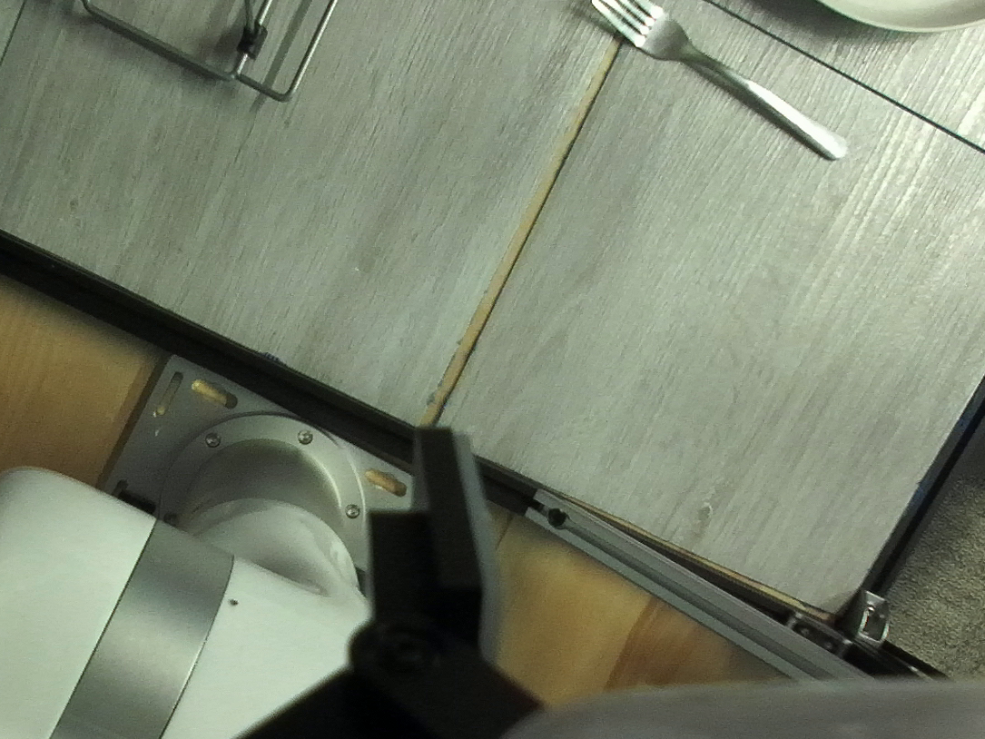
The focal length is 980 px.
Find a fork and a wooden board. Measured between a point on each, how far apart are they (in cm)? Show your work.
Fork: pixel (666, 46), depth ≈ 56.4 cm
Wooden board: pixel (763, 298), depth ≈ 60.1 cm
Offset in the image plane ≈ 15.6 cm
Depth offset = 60.1 - 56.4 = 3.7 cm
Straight-line distance = √(offset in the image plane² + depth offset²) = √(15.6² + 3.7²) = 16.0 cm
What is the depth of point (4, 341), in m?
0.58
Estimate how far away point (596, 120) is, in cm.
57.2
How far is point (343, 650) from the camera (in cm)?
32.9
